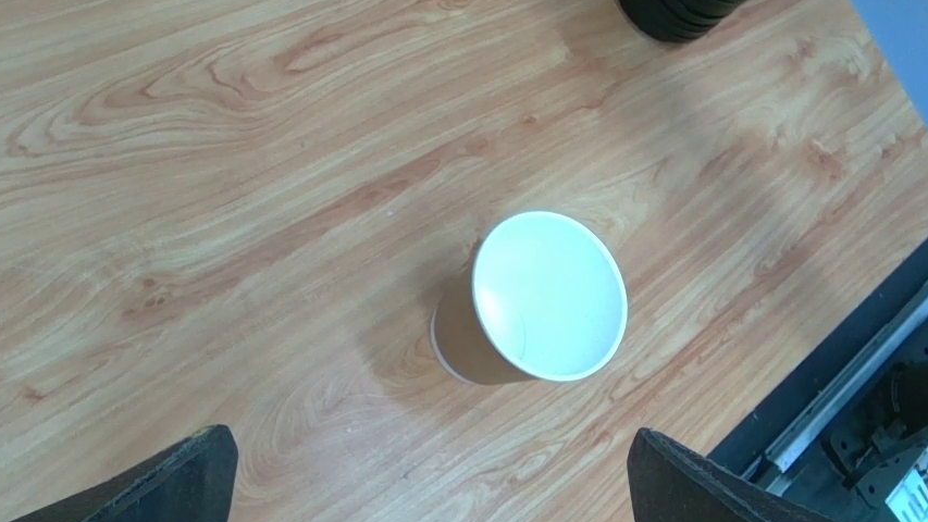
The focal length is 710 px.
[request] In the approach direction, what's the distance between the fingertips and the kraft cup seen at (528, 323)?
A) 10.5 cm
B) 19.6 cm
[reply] B) 19.6 cm
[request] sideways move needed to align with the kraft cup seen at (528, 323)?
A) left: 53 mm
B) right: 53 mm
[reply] B) right: 53 mm
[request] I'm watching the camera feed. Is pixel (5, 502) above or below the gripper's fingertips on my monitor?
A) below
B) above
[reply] A) below
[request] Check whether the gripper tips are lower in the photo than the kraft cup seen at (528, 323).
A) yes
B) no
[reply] A) yes
